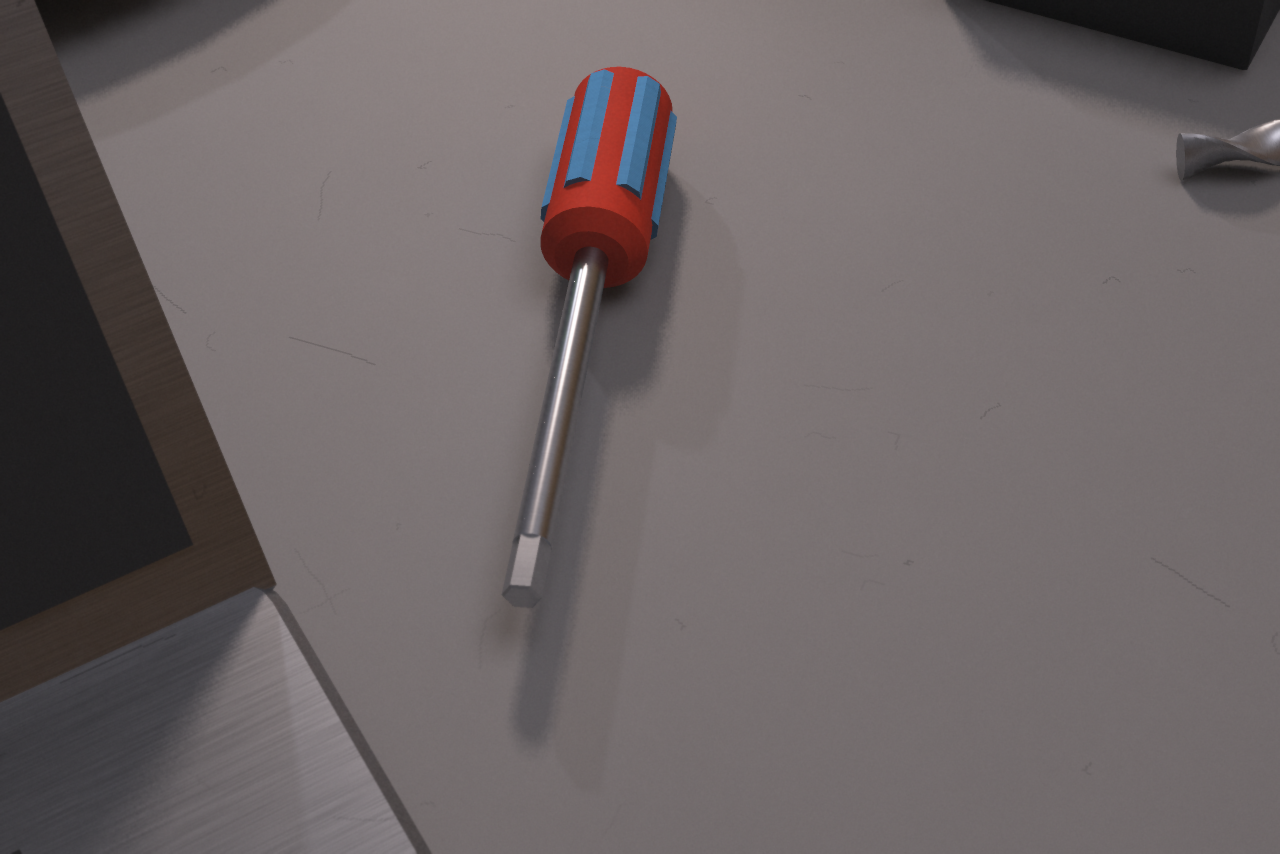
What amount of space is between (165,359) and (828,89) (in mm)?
161

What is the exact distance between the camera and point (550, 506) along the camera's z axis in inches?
11.19

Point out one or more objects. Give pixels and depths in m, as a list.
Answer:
- screwdriver [595,254]: 0.322 m

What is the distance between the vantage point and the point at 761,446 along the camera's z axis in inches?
12.12

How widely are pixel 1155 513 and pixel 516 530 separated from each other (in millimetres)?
102

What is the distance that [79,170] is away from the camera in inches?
10.16

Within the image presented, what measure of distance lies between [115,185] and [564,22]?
0.100 m

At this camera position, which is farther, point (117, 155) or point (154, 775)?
point (117, 155)

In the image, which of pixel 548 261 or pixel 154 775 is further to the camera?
pixel 548 261

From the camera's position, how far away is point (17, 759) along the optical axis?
25.7 cm

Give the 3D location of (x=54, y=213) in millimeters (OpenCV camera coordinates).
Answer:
(-82, -30, 257)

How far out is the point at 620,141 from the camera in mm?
333

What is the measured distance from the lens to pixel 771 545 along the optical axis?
0.294m

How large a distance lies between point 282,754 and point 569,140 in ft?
0.436

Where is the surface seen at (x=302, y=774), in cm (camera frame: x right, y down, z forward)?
(-4.6, 4.8, 25.4)

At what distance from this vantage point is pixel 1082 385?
12.39 inches

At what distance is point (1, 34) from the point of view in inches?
9.90

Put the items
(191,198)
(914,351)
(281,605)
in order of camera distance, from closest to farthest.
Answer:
1. (281,605)
2. (914,351)
3. (191,198)
